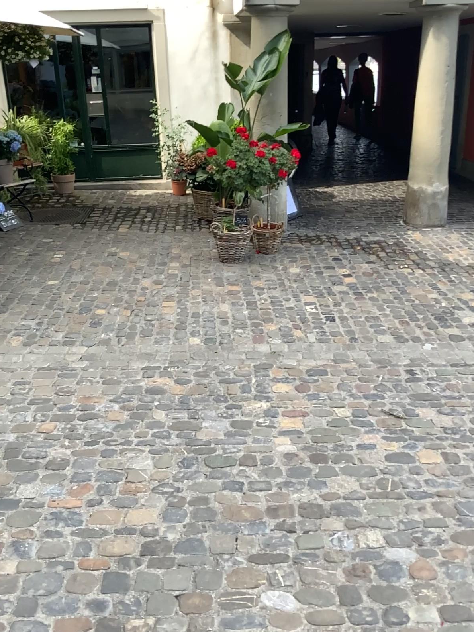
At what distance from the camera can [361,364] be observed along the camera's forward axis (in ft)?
12.0

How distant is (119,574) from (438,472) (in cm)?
135

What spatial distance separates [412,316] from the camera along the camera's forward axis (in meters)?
4.36

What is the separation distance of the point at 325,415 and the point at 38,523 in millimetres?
1400

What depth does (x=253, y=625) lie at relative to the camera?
1.93 metres

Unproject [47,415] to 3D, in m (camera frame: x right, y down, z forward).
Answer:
(-0.90, 0.47, 3.06)

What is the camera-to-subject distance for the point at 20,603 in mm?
1990

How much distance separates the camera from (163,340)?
13.0ft

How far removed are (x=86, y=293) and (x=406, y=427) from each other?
273 cm

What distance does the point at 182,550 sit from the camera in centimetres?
222

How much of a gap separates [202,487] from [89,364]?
1334 mm

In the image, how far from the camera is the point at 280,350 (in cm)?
385

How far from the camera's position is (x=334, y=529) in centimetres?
232

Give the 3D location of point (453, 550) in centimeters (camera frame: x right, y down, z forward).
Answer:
(75, 81, 221)

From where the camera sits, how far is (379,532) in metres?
2.30

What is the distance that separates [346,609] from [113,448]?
4.08 ft

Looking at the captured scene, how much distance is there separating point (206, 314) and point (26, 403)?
5.08 ft

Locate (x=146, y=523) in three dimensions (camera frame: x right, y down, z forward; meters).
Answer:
(-0.33, 0.75, 2.35)
